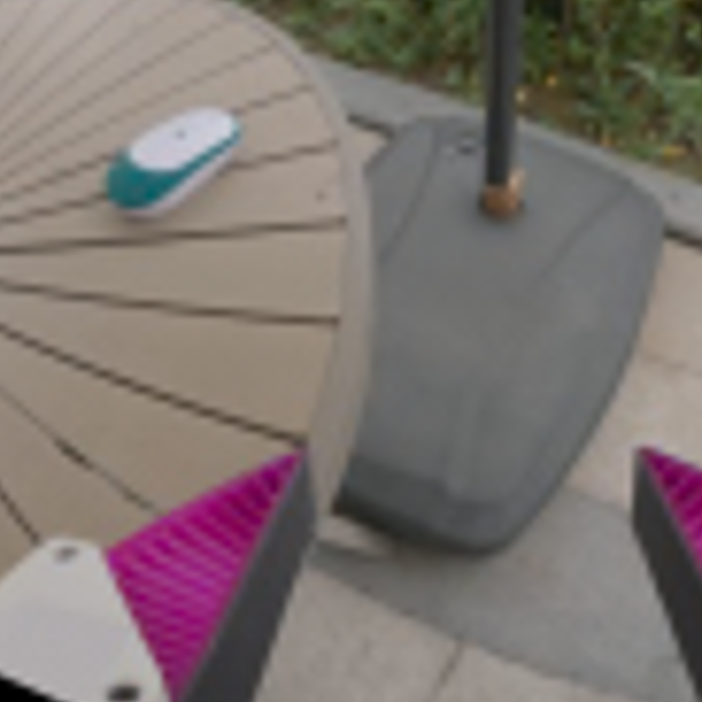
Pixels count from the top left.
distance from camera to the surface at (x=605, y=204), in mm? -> It's roughly 1215mm from the lens.
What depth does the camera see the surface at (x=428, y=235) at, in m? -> Maybe 1.220m.
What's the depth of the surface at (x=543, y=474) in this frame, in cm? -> Looks like 99.0cm.
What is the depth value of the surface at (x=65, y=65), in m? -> Roughly 0.530m.
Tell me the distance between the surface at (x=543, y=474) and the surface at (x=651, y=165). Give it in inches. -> Roughly 33.0in.
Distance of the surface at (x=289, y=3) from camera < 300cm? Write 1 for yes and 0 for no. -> 1
